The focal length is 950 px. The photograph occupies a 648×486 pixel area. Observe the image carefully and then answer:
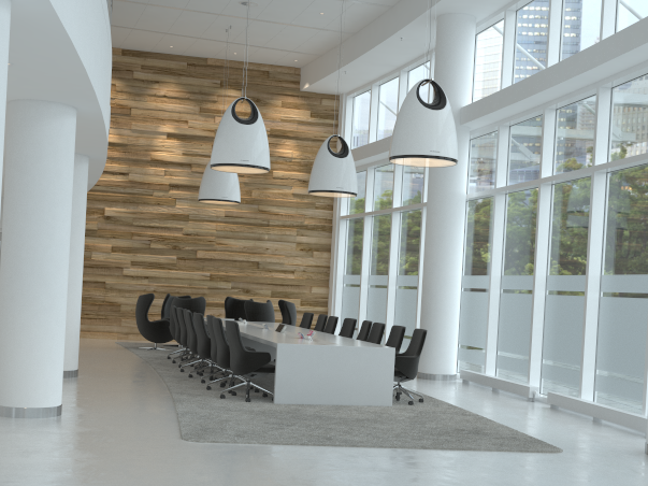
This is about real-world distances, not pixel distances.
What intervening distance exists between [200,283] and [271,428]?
1335 centimetres

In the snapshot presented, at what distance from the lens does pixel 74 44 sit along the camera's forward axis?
23.4 feet

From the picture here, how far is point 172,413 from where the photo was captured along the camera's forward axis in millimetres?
10115

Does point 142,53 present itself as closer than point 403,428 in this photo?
No

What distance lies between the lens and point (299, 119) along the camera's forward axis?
2312cm

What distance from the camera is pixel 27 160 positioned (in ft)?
30.6

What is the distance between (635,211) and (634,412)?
2416 millimetres

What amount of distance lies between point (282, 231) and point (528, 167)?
9.18 metres

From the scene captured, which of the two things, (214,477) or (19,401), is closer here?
(214,477)

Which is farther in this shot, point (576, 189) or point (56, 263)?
point (576, 189)

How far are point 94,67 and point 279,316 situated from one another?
14686 mm

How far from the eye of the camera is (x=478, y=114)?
15404mm

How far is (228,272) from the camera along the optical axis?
2261 centimetres

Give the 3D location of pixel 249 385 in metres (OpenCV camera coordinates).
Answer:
(-0.92, 1.76, 11.68)

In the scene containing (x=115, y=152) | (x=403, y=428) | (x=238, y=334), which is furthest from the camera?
(x=115, y=152)

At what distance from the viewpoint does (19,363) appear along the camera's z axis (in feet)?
30.2

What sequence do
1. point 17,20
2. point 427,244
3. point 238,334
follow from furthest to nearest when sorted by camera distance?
point 427,244
point 238,334
point 17,20

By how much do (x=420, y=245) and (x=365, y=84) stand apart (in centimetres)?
518

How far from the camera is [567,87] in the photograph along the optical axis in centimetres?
1291

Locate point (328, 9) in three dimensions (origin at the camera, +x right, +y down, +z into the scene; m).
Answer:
(0.08, -4.39, 18.28)

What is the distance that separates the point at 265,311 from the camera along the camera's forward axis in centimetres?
1848

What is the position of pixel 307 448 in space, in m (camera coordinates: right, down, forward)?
(-0.14, 1.82, 8.33)

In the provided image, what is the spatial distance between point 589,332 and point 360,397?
314 cm
